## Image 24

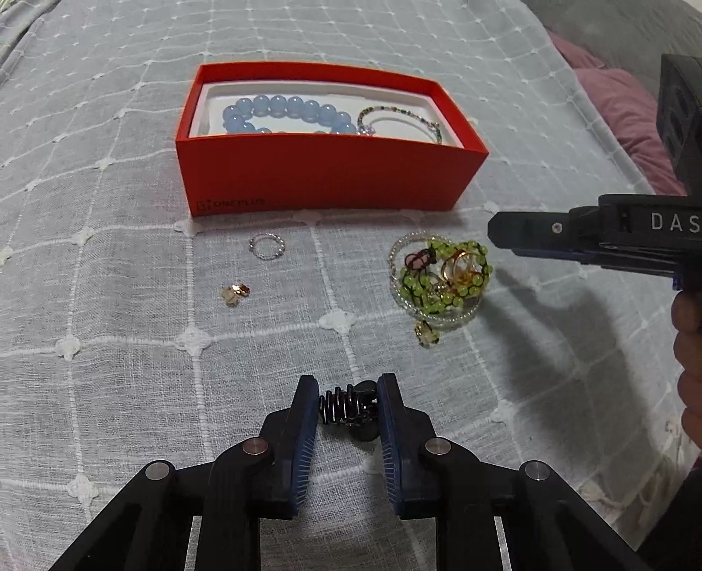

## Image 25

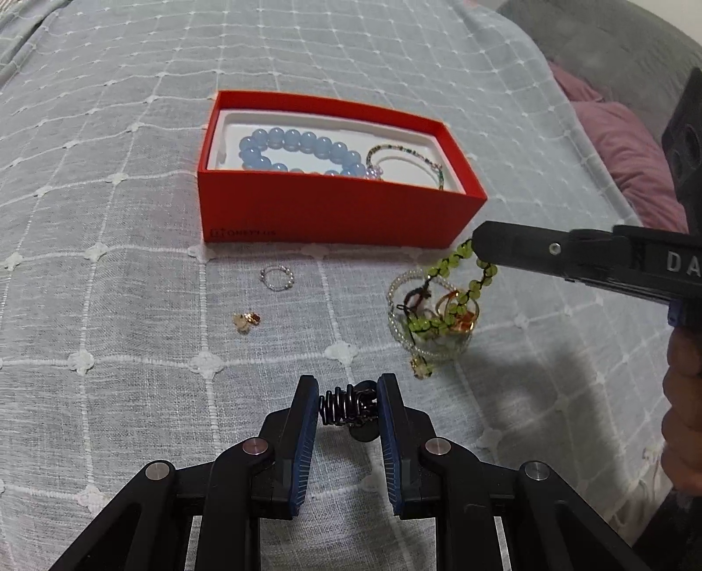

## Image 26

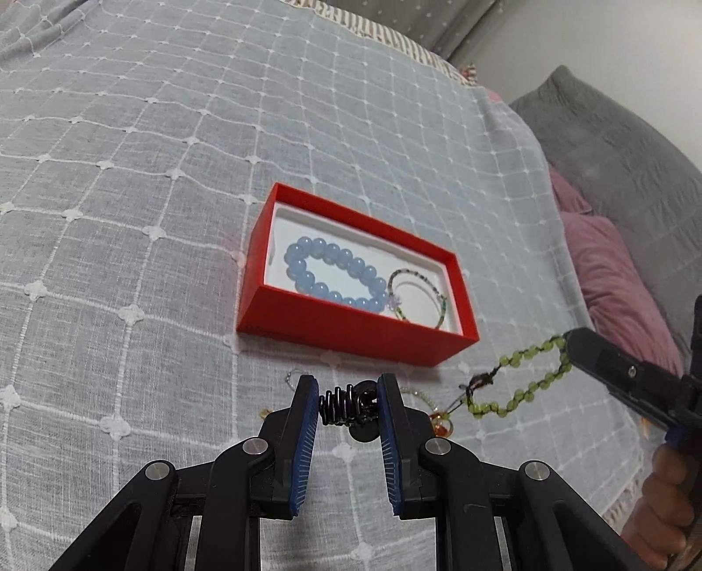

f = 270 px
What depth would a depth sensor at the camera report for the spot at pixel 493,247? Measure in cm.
51.7cm.
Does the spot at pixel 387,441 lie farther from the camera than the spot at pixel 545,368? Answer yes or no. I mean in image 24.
No.
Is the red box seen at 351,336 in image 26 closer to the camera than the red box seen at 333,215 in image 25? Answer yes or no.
No.
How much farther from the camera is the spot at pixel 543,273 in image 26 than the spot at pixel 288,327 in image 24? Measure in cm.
43.4cm.
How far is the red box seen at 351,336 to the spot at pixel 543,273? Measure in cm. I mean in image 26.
54.5cm.
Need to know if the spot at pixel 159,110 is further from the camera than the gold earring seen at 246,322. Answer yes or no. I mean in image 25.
Yes.
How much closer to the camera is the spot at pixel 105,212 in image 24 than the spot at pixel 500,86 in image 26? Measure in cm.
138.5cm.
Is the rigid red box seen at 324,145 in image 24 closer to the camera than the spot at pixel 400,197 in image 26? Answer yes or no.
Yes.
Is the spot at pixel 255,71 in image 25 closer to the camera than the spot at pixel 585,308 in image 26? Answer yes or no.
Yes.
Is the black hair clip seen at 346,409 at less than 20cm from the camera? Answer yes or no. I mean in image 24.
Yes.
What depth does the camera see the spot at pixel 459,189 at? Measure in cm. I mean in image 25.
21.6cm.
